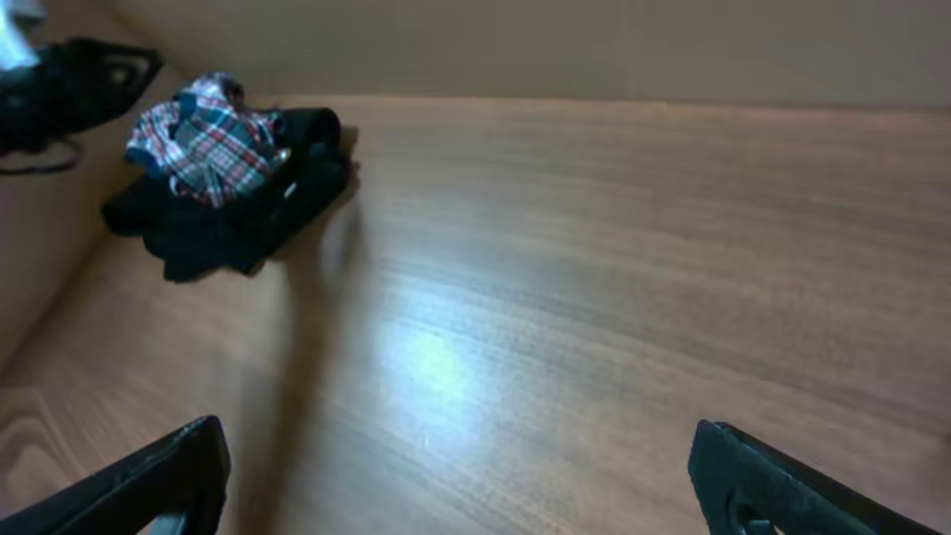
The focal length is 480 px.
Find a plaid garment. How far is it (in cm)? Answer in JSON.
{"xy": [202, 147], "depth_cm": 53.5}
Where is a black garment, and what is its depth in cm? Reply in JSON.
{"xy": [202, 237], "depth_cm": 59.2}
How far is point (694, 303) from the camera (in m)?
0.357
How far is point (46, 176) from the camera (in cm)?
75.3
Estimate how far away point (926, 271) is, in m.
0.306
